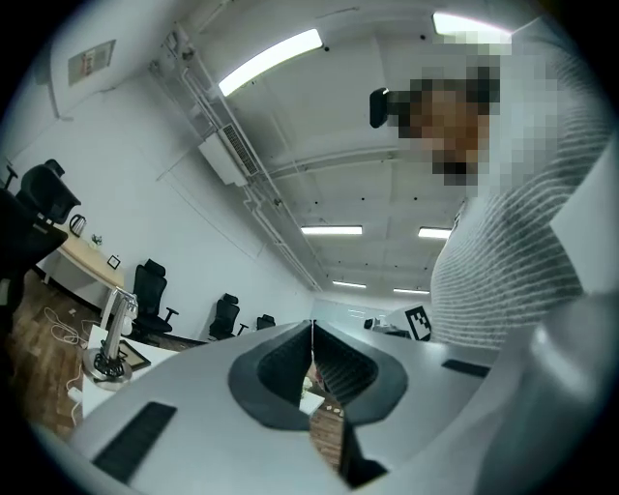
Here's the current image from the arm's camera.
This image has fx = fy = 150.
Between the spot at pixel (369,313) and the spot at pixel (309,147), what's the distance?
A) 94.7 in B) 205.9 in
B
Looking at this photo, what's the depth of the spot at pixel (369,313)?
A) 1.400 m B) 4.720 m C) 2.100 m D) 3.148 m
B
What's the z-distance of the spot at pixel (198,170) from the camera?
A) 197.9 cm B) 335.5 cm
A
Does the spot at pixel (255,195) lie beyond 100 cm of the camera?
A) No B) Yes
B
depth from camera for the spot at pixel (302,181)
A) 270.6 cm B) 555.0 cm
A
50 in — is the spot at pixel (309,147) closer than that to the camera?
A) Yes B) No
B
